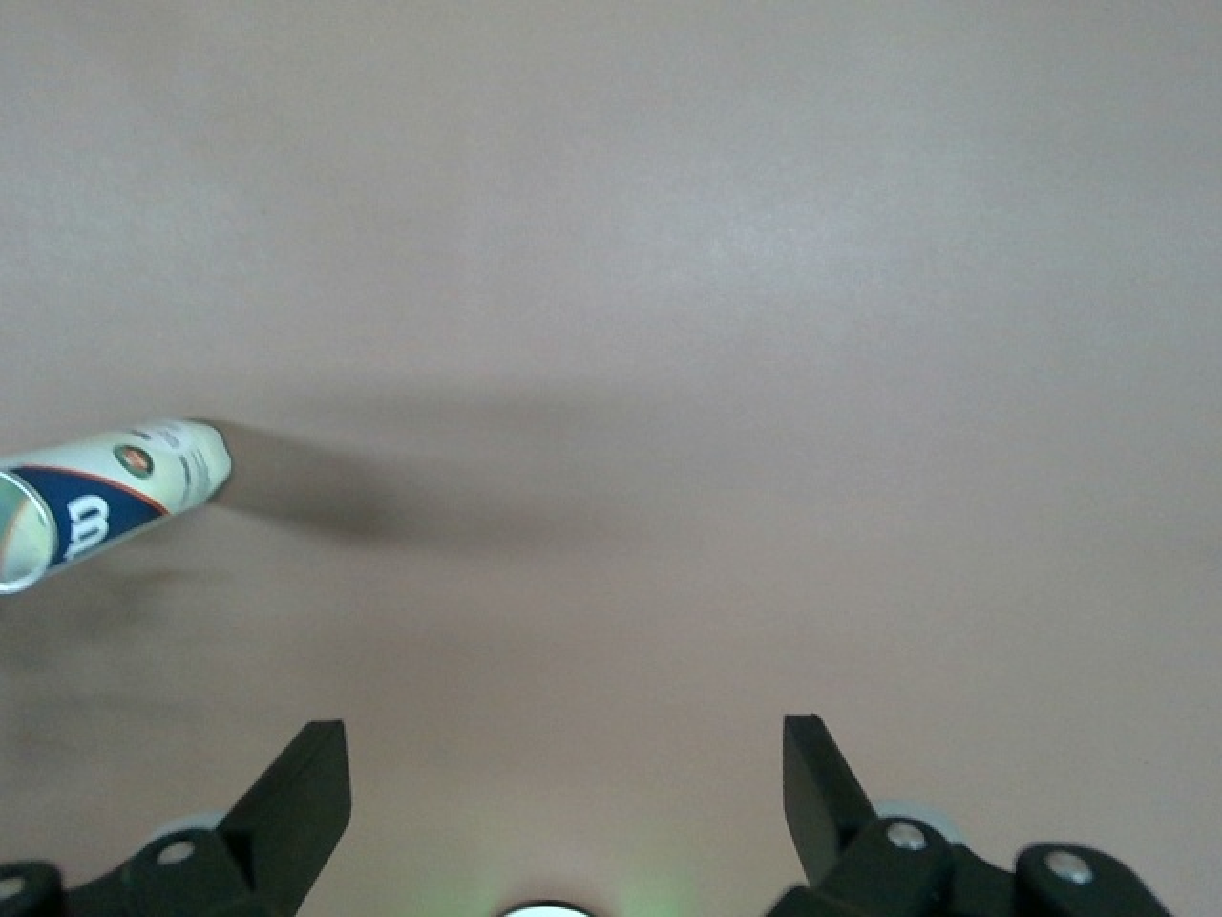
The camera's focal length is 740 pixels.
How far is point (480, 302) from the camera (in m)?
0.591
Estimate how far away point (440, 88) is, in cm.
56.0
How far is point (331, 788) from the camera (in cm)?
14.1
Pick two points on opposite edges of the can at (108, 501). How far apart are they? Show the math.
Real span ≈ 7.2 cm
Endpoints: (93, 438), (119, 542)
Span in the image = √((119 − 93)² + (542 − 438)²) = 107 px
